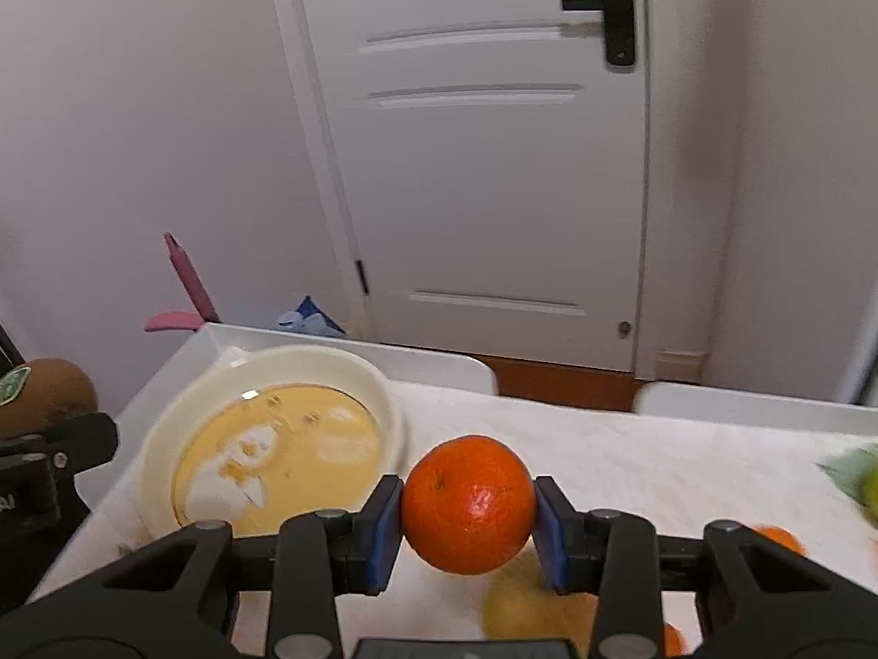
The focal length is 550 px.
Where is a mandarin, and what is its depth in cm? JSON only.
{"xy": [469, 503], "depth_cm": 12.0}
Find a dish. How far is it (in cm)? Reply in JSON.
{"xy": [375, 385], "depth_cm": 38.7}
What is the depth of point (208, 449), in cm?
38.6
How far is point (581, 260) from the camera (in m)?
1.275
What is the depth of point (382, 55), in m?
1.081
